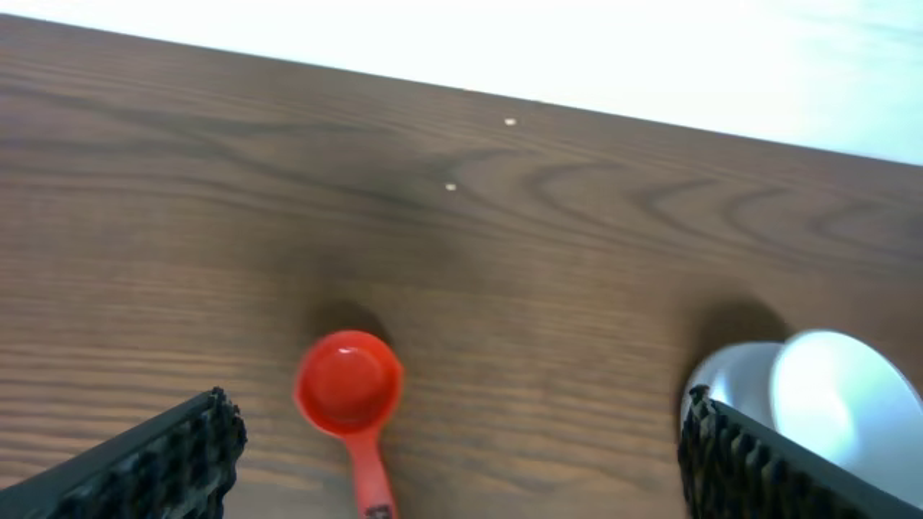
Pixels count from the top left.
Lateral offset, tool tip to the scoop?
left by 8 centimetres
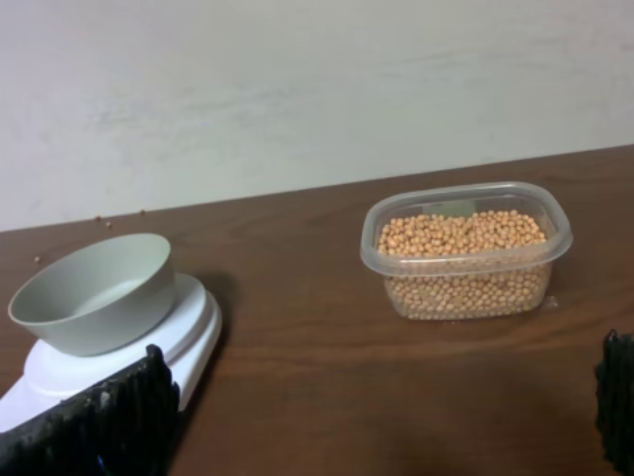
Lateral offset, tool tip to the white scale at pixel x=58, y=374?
left by 24 centimetres
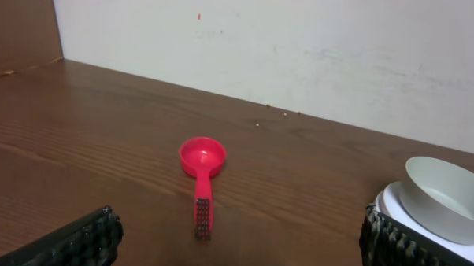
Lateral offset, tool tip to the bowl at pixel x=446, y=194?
right by 28 centimetres
